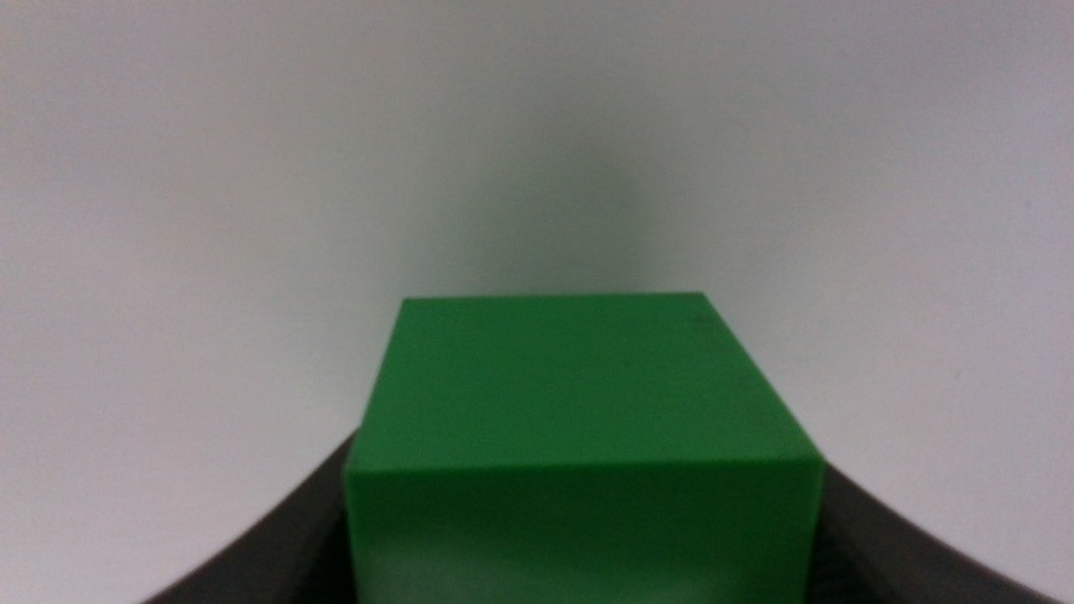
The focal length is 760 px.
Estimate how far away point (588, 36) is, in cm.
14.1
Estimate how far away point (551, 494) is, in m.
0.088
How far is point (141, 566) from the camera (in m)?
0.172
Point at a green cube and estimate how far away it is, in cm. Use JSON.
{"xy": [578, 403], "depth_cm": 10.1}
